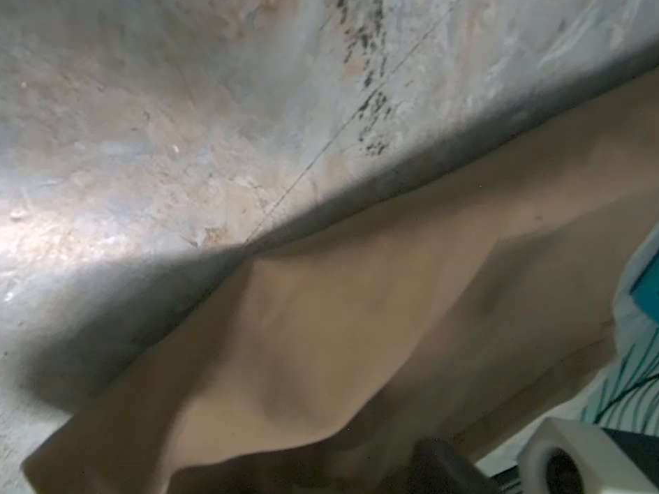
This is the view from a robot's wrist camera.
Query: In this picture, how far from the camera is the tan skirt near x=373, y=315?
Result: 16.4 cm
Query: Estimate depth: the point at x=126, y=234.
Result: 10.7 cm
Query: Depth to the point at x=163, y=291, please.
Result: 12.5 cm
